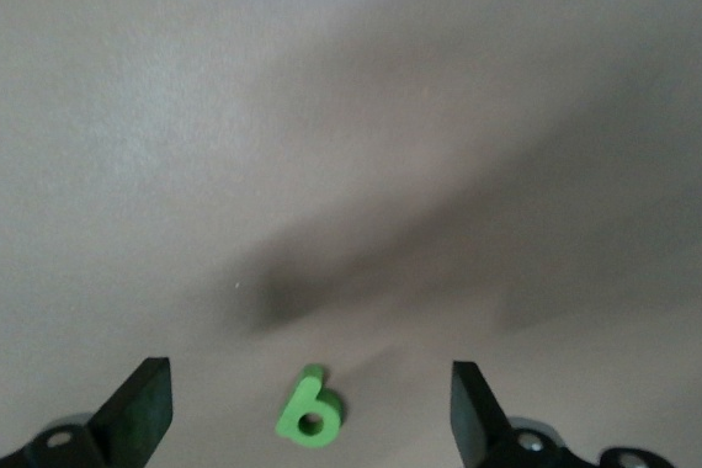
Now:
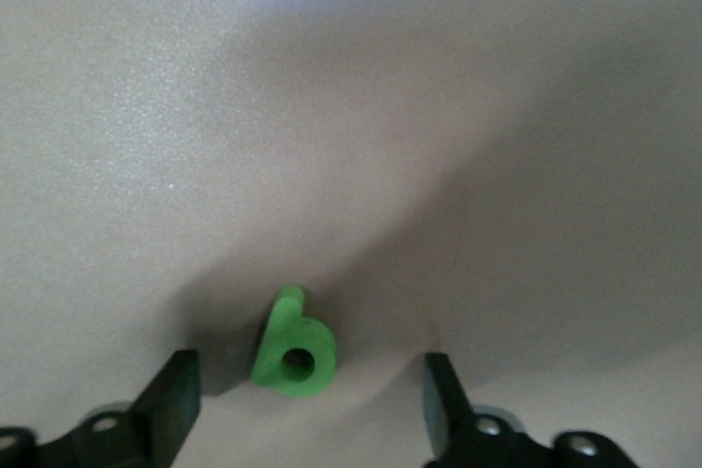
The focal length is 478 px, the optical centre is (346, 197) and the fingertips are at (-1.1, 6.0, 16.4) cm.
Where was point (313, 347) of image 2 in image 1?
[324, 413]
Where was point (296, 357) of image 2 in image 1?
[311, 419]
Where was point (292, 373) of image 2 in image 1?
[307, 429]
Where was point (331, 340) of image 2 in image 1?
[339, 410]
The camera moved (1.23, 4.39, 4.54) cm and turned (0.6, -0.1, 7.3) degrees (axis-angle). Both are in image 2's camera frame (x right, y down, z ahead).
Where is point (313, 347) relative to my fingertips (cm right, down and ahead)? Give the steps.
Match in image 1: (324, 413)
Lens distortion: small
Corrected for the turn = (324, 413) rotated by (-0.6, 0.1, -7.3) degrees = (353, 420)
Parallax in y = 420 - 347 = 73 px
Pixels from centre = 420 - 197 = 223 px
Depth = (focal length * move down - pixels from centre * move ahead) / parallax = (478 * 4.39 - 223 * 4.54) / 73 = (2098.42 - 1012.42) / 73 = 1086 / 73 = 14.9 cm
Right of the camera = (x - centre x) * depth / focal length = (313 - 346) * 14.9 / 478 = -1.0 cm
Down from the camera = (y - centre y) * depth / focal length = (347 - 197) * 14.9 / 478 = 4.7 cm
Offset = (right, down, depth) - fingertips = (-1.0, 4.7, 14.9) - (-1.1, 6.0, 16.4) = (0.1, -1.3, -1.5) cm
If I closed now, would that point be between the fingertips? maybe
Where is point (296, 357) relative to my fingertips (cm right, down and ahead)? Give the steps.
Match in image 1: (311, 419)
Lens distortion: small
Corrected for the turn = (311, 419) rotated by (-0.6, 0.1, -7.3) degrees = (341, 428)
Parallax in y = 428 - 357 = 71 px
Pixels from centre = 428 - 197 = 231 px
Depth = (focal length * move down - pixels from centre * move ahead) / parallax = (478 * 4.39 - 231 * 4.54) / 71 = (2098.42 - 1048.74) / 71 = 1049.68 / 71 = 14.8 cm
Right of the camera = (x - centre x) * depth / focal length = (296 - 346) * 14.8 / 478 = -1.5 cm
Down from the camera = (y - centre y) * depth / focal length = (357 - 197) * 14.8 / 478 = 5.0 cm
Offset = (right, down, depth) - fingertips = (-1.5, 5.0, 14.8) - (-1.1, 6.0, 16.4) = (-0.4, -1.0, -1.6) cm
If I closed now, would that point be between the fingertips? maybe
